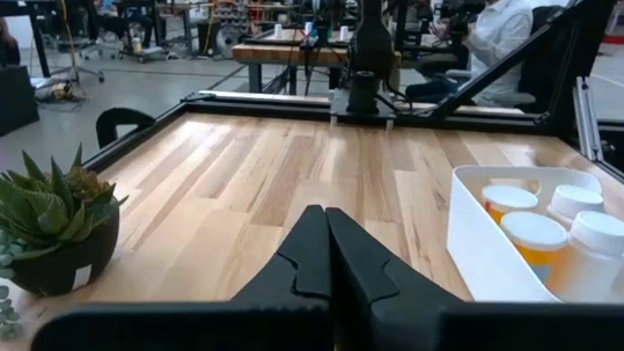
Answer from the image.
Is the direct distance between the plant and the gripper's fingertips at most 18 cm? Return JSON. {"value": false}
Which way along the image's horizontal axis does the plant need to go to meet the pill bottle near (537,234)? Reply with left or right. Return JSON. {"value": "right"}
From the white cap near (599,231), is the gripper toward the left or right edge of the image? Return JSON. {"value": "left"}
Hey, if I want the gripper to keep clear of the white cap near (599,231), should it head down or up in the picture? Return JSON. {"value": "up"}
